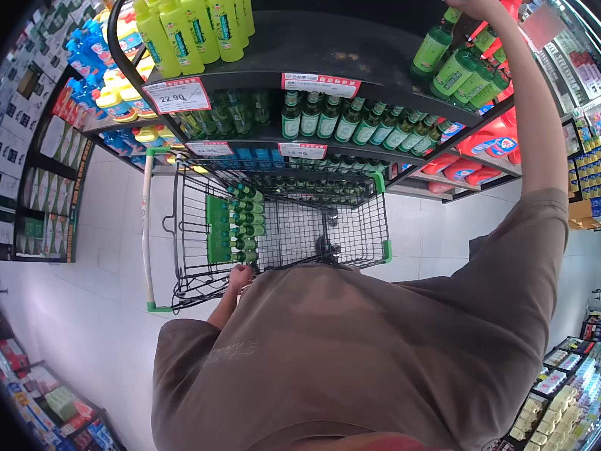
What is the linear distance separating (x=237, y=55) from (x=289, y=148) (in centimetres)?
34.4

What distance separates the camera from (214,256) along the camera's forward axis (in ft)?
2.698

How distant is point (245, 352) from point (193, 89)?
18.46 inches

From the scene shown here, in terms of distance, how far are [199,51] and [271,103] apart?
294mm

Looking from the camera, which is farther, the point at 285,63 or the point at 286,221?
the point at 286,221

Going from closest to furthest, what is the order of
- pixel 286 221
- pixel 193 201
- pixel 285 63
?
pixel 285 63
pixel 193 201
pixel 286 221

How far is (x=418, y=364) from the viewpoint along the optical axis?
18.9cm

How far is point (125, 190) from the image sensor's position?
4.497 ft

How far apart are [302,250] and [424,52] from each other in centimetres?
99.3

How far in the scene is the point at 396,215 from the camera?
63.00 inches

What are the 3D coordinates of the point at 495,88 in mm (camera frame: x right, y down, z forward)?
(389, -282, 278)

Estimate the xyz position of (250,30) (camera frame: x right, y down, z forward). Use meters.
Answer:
(-0.118, -0.413, 0.353)

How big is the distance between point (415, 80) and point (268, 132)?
44.1cm

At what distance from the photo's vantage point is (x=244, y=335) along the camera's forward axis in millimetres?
283

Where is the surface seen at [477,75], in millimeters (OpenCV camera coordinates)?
(330, -288, 272)

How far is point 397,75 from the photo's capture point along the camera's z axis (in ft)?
1.259

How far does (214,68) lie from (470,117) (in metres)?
0.564

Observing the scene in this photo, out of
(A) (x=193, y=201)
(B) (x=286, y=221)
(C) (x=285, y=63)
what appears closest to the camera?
(C) (x=285, y=63)

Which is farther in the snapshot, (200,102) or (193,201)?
(193,201)

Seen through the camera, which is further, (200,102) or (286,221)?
(286,221)

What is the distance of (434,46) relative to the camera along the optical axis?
28.1 cm

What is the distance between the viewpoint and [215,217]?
33.26 inches

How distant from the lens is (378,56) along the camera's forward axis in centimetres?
38.4
